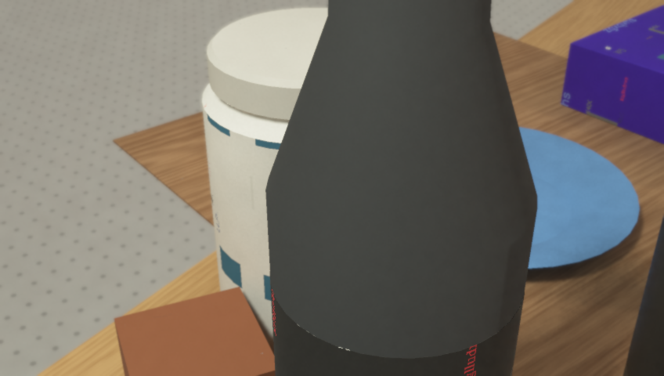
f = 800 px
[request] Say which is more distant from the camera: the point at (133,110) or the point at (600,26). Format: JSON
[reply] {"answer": "point at (133,110)"}
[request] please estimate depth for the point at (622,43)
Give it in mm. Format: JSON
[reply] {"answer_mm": 503}
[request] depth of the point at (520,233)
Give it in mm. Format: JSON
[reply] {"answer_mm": 161}
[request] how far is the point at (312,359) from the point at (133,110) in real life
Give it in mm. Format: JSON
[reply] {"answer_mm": 1954}
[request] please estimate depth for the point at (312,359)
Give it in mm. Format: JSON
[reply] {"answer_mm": 175}
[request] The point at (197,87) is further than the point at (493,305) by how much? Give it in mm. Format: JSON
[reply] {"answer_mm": 2005}
